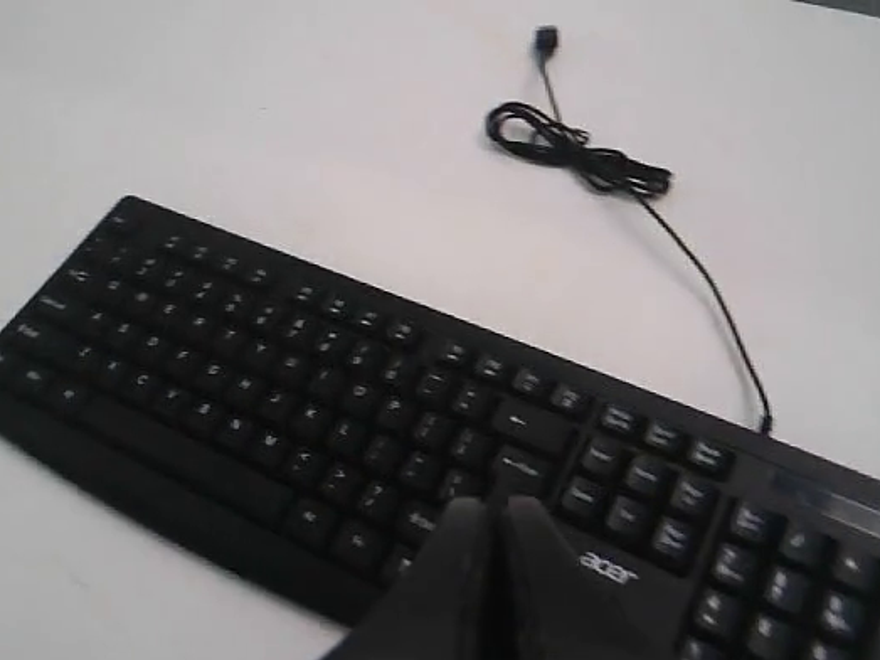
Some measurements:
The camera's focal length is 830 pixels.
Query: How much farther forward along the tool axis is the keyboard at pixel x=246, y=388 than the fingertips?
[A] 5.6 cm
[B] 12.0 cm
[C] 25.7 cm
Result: C
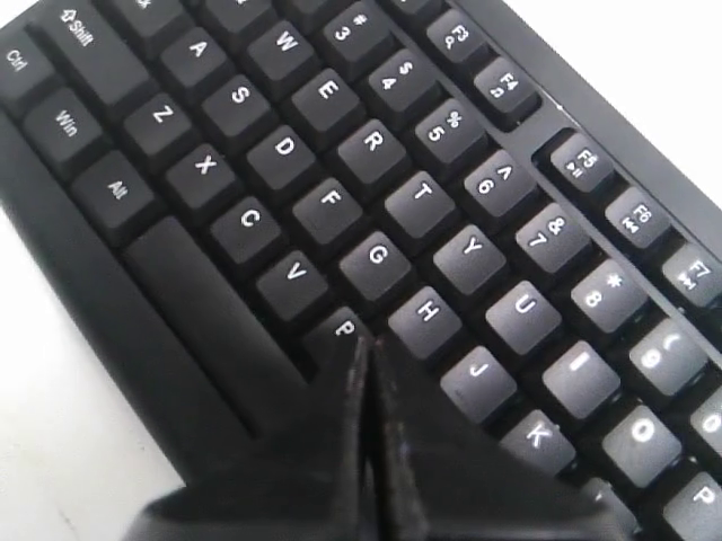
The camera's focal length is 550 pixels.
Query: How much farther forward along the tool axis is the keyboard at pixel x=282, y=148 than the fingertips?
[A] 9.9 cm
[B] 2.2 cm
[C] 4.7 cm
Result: C
